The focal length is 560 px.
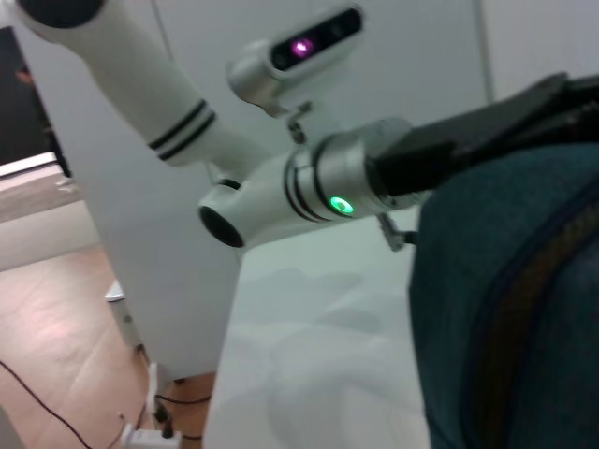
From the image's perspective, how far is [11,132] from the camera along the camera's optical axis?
15.046 feet

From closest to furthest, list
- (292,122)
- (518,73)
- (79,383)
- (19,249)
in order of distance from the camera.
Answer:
1. (292,122)
2. (518,73)
3. (79,383)
4. (19,249)

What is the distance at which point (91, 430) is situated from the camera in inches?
69.50

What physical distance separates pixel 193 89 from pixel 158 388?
1.480 meters

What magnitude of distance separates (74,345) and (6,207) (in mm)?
2768

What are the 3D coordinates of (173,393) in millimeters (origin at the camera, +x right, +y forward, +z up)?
(-417, 1799, -527)

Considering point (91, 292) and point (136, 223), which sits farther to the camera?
point (91, 292)

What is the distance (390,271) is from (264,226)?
0.190 metres

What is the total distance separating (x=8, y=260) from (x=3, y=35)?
1.845m

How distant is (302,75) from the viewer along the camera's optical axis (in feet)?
1.150

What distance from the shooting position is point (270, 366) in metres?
0.466

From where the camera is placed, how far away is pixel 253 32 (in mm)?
1230

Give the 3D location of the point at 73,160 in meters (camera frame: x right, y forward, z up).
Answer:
(-0.616, 1.515, 0.176)

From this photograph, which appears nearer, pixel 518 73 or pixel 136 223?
pixel 518 73

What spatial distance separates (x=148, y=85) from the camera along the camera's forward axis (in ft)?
1.377

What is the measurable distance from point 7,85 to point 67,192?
91.8cm

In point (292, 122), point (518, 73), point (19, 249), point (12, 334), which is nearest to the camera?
point (292, 122)

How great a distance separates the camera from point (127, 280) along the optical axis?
1.656 metres

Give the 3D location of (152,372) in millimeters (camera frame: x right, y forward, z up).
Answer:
(-476, 1763, -453)

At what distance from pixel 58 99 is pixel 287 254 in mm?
1050

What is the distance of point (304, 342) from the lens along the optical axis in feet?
1.600

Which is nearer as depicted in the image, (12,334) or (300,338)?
(300,338)

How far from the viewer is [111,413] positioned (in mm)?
1819
